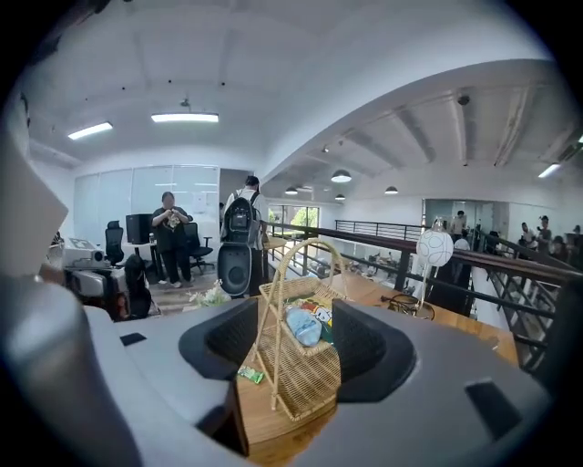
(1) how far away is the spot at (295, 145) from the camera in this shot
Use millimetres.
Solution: 1974 millimetres
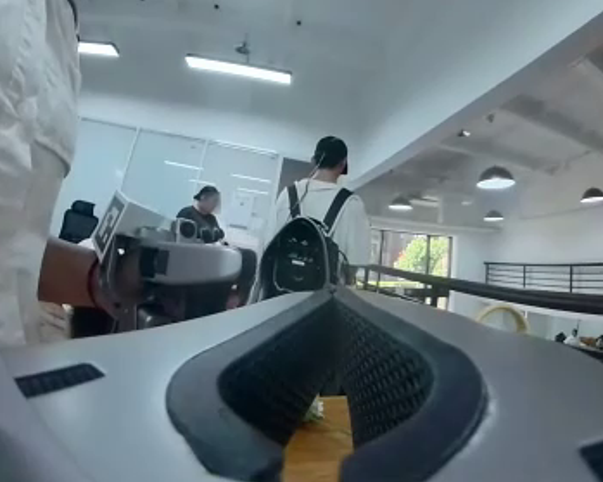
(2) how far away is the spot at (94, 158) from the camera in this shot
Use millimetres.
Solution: 3220 millimetres
